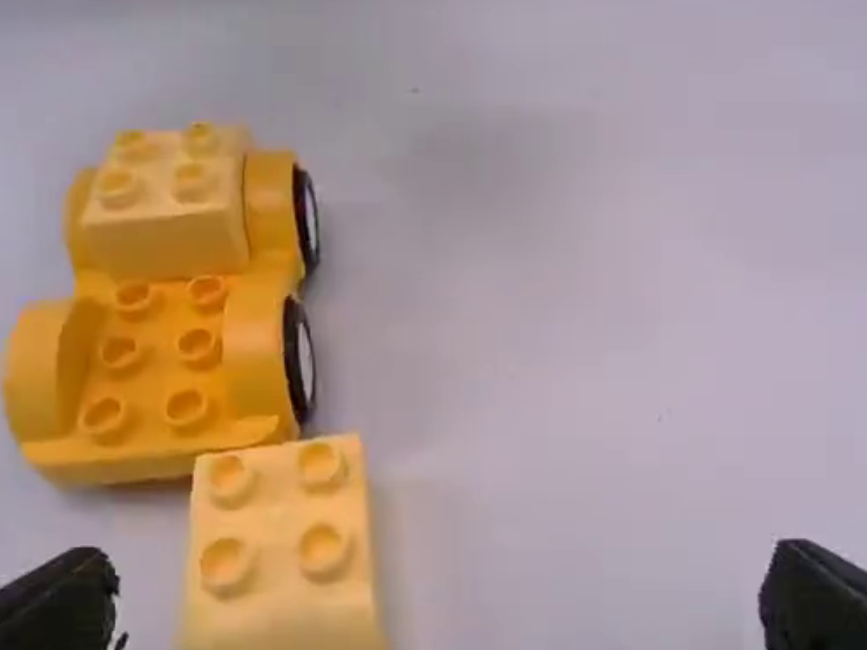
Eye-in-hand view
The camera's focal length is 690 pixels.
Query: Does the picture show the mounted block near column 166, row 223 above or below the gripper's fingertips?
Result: above
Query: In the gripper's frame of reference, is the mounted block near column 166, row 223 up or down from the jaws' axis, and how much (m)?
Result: 0.028 up
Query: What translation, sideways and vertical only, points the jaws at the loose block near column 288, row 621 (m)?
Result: 0.026 to the left; 0.020 down
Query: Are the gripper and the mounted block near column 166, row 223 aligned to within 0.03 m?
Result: no
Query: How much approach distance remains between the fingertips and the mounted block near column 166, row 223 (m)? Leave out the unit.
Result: 0.077
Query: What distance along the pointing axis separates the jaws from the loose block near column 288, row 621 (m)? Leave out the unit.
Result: 0.010
